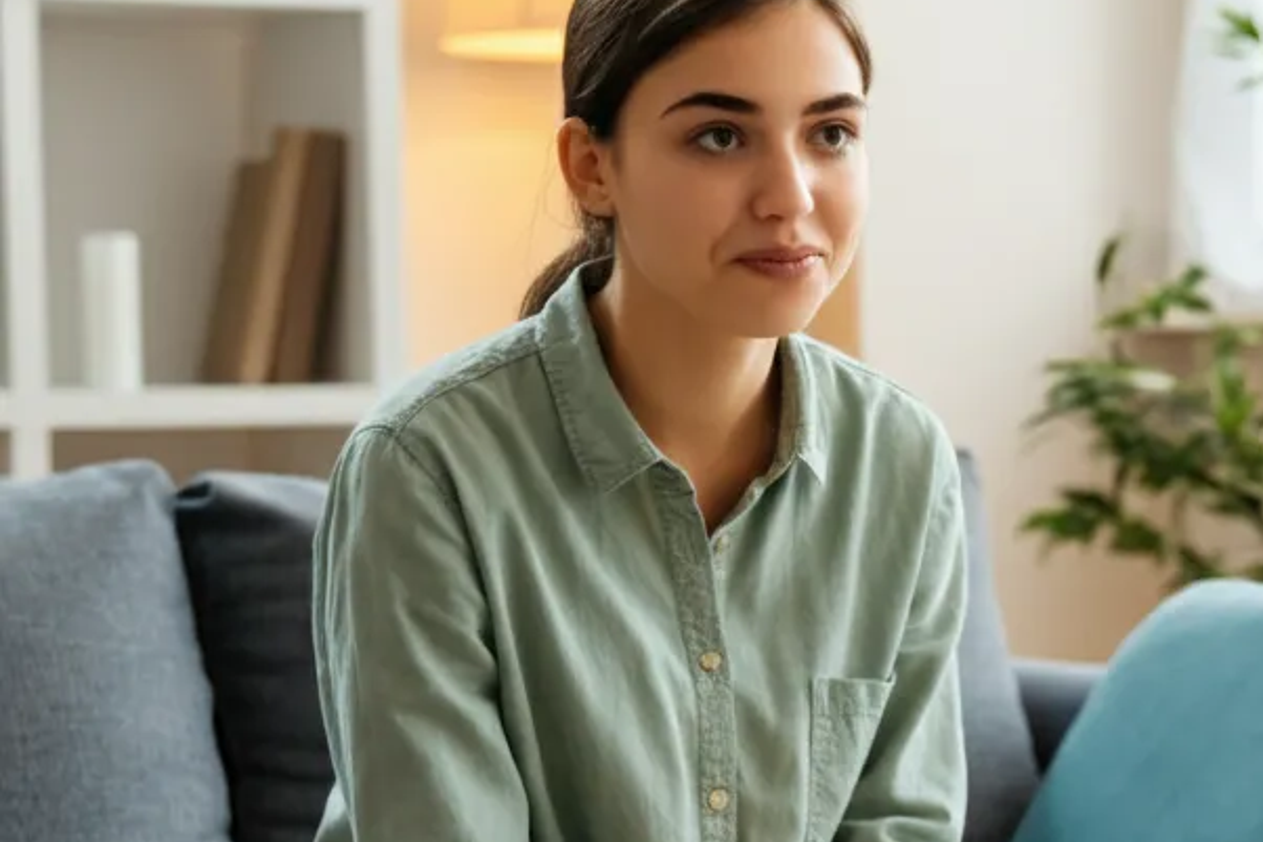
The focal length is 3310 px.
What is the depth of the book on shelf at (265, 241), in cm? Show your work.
Endpoints: (297, 128), (260, 383)
Real size ≈ 32.3 cm
Size in the image = √((297 - 260)² + (383 - 128)²) = 258 px
Distance from the camera = focal length · real size / size in the image = 3310 · 32.3 / 258 = 414.4 cm
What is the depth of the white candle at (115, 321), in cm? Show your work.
Endpoints: (110, 230), (113, 393)
Real size ≈ 19.5 cm
Size in the image = √((113 - 110)² + (393 - 230)²) = 163 px
Distance from the camera = focal length · real size / size in the image = 3310 · 19.5 / 163 = 396.0 cm
